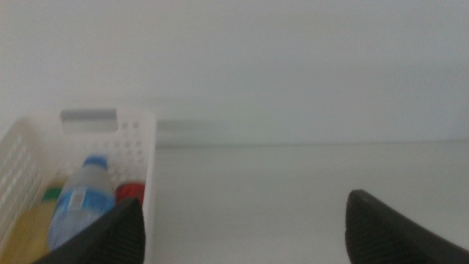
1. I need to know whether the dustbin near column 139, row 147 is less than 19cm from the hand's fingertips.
nope
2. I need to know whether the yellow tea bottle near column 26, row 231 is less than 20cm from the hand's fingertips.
nope
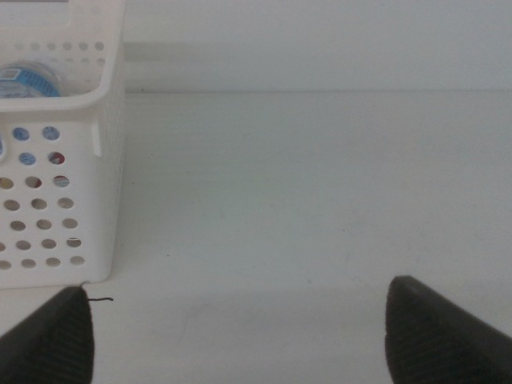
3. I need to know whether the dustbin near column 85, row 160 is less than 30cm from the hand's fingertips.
yep
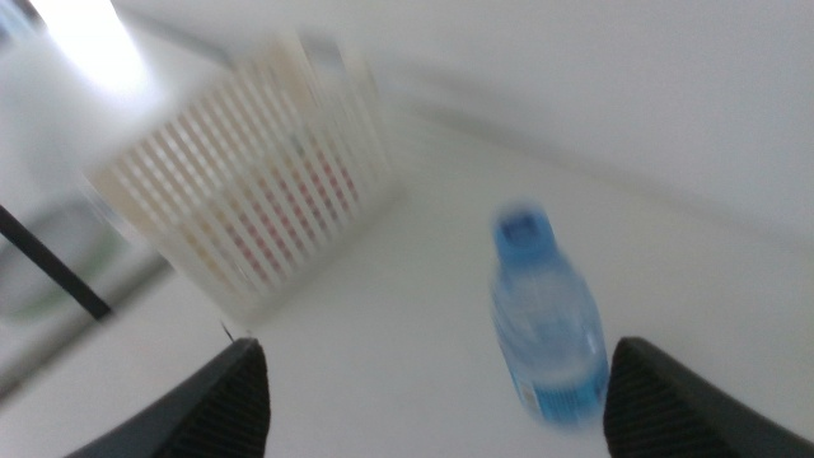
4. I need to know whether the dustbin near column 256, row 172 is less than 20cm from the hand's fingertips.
nope
